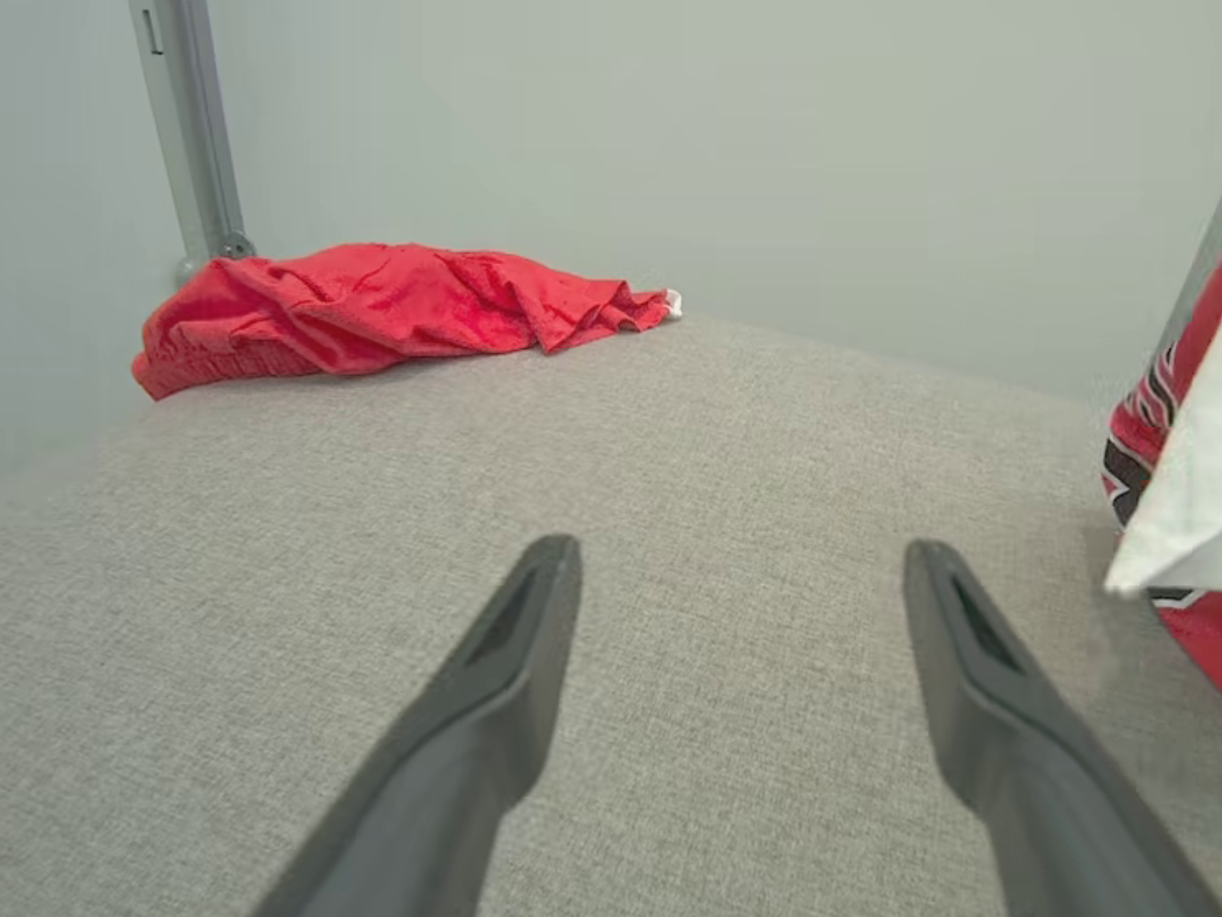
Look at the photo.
(1) To hold on to the red cloth at 347,309 with a single half-width crop, which side should I cut away, right or left?
A) left
B) right
Solution: B
(2) Would it be wrong to say the red cloth at 347,309 is in the right half of the picture?
A) no
B) yes
Solution: B
